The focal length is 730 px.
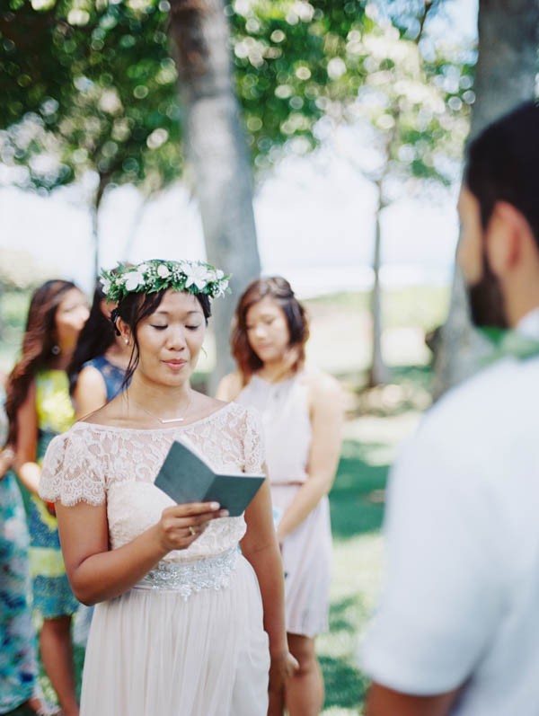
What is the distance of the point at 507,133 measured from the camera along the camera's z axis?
3.98 feet

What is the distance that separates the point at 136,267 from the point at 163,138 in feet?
43.3

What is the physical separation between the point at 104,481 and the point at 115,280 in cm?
71

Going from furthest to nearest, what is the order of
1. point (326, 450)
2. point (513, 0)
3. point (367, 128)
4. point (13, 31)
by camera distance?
point (367, 128)
point (13, 31)
point (513, 0)
point (326, 450)

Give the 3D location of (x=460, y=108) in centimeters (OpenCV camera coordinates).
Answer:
(335, -439, 1290)

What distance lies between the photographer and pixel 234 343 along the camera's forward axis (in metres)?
3.95

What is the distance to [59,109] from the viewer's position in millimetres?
10617

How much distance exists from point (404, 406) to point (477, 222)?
14623 millimetres

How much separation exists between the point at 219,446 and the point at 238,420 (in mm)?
136

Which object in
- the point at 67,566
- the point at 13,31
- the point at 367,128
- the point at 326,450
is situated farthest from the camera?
the point at 367,128

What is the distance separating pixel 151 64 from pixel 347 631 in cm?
711

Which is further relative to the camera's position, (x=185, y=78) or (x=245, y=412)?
(x=185, y=78)

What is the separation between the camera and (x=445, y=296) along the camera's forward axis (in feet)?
95.1

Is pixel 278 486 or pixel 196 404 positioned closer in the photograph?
pixel 196 404

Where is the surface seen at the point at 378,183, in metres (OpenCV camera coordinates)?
(2.18, -3.47, 14.64)

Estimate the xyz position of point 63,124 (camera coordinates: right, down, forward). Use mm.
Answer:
(-3816, -4323, 13594)

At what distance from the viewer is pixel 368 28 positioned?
29.1ft

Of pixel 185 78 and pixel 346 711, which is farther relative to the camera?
pixel 185 78

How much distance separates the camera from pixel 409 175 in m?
15.6

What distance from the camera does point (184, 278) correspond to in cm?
249

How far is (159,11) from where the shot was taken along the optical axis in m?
8.31

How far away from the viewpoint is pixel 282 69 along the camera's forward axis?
30.5 feet

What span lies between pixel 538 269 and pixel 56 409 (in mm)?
3288
